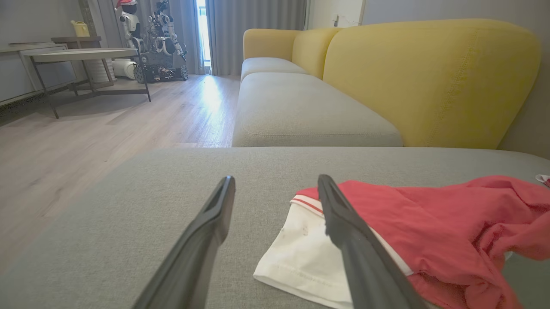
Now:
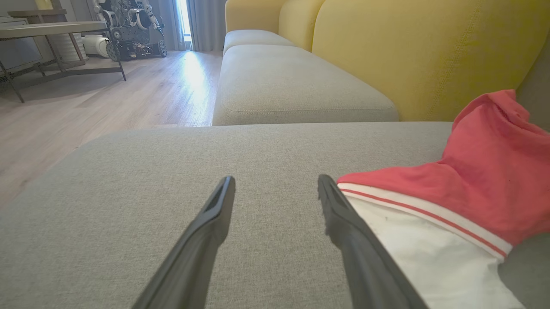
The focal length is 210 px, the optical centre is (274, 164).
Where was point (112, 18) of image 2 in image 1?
[140, 44]
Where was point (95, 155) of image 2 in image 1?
[142, 169]
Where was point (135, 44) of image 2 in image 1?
[160, 68]
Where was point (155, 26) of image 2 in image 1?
[179, 53]
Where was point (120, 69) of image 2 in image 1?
[146, 91]
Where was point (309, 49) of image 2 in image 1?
[320, 77]
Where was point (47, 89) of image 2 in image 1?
[79, 107]
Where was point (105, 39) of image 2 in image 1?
[133, 63]
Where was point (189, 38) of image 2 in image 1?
[208, 63]
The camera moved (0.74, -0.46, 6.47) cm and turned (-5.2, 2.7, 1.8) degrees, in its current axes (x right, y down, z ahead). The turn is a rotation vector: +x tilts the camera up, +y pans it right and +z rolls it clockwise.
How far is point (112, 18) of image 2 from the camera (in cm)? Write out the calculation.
In image 1: (140, 44)
Lens distortion: too large to triangulate
Depth by eye ≈ 261.5 cm
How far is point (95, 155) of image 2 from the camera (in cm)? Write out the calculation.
In image 1: (142, 169)
Lens distortion: too large to triangulate
Depth by eye ≈ 31.1 cm
